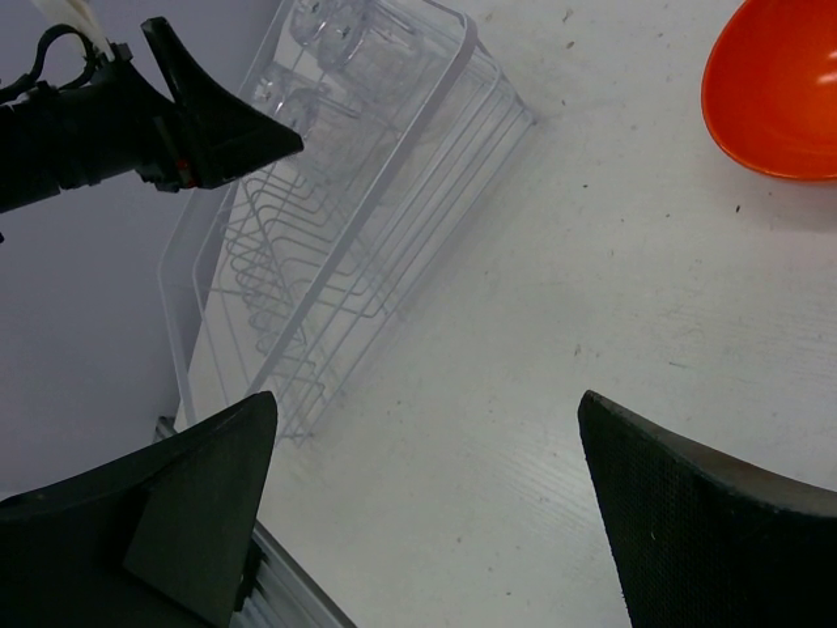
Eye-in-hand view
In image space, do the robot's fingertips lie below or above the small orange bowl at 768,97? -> In the shot, the robot's fingertips are below the small orange bowl at 768,97.
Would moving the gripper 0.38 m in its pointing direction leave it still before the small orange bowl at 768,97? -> no
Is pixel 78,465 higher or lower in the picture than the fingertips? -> In the picture, pixel 78,465 appears lower than the fingertips.
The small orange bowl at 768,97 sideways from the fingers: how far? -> Close to 6.5 in to the right.
